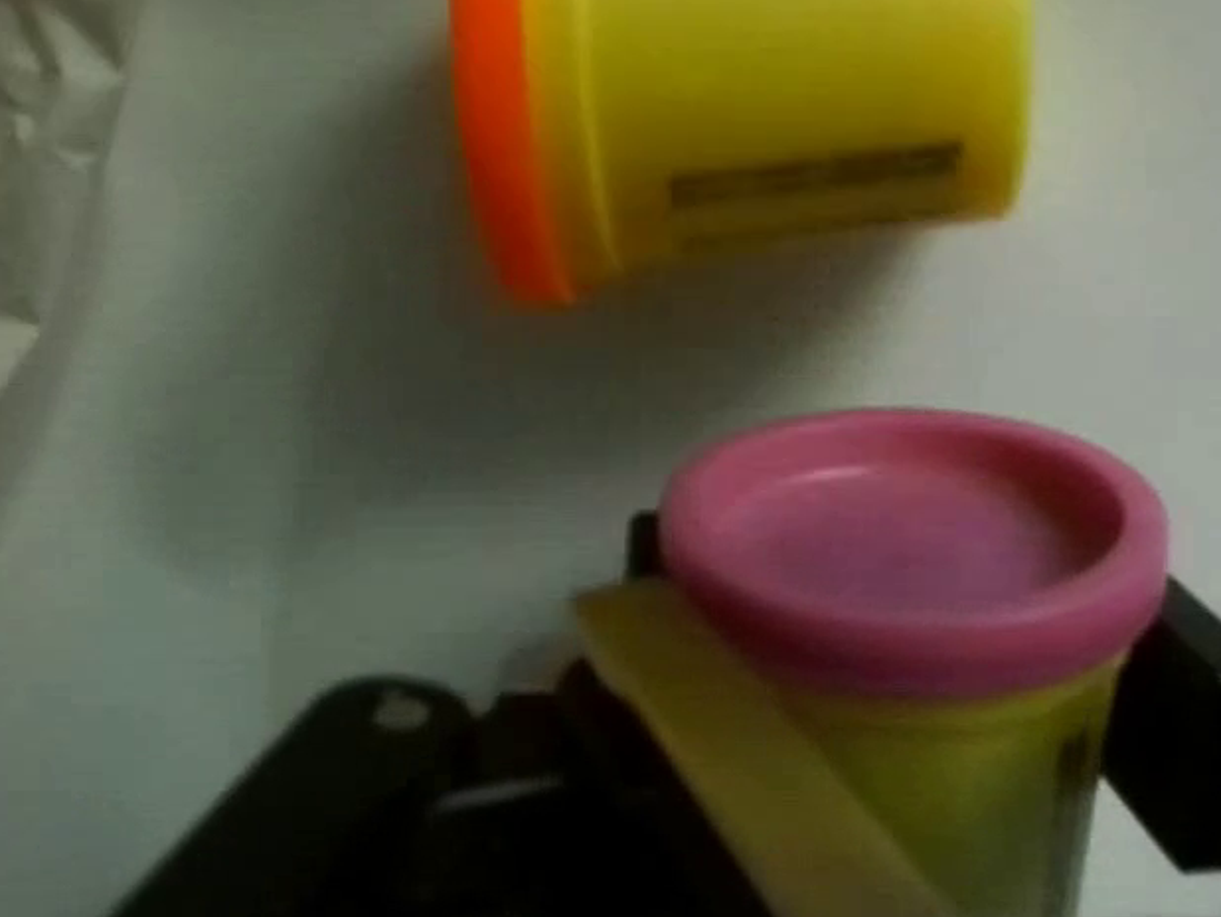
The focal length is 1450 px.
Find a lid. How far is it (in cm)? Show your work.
Position in the image: (913, 540)
Endpoints: (663, 545), (1167, 561)
Apparent span = √((1167 - 663)² + (561 - 545)²) = 504 px
Physical span ≈ 4.6 cm
Distance = focal length · physical span / apparent span = 1450 · 4.6 / 504 = 13.2 cm
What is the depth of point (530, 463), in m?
0.20
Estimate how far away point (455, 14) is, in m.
0.14
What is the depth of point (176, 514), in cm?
22.1
